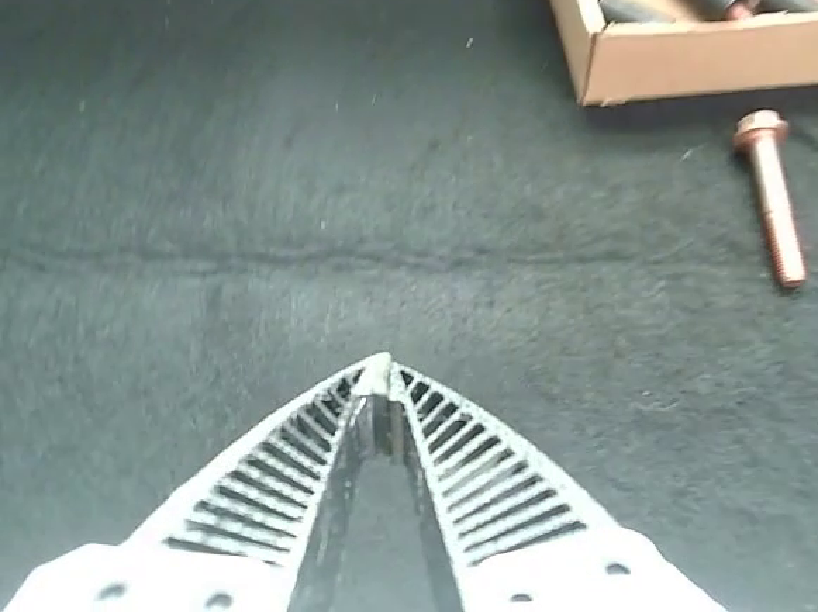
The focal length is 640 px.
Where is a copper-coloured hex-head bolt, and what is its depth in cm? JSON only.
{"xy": [762, 130], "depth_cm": 25.5}
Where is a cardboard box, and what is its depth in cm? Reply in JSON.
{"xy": [621, 62], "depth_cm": 25.2}
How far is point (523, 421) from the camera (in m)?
0.218
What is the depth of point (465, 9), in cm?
31.1
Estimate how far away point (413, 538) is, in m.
0.202
